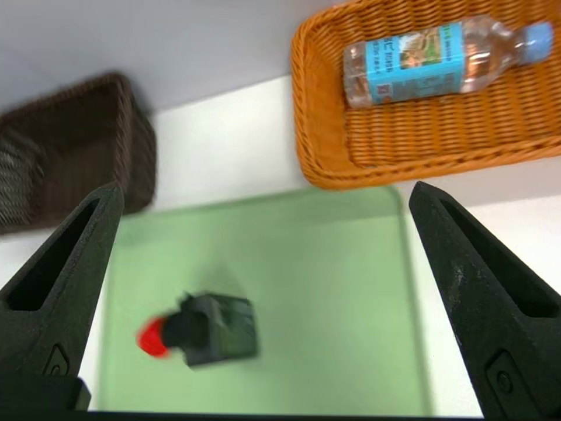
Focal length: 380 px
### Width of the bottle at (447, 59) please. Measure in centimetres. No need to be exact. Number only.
6

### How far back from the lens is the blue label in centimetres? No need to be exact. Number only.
35

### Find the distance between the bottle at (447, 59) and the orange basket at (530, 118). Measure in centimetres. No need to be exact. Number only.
10

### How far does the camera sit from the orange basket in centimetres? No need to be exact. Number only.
35

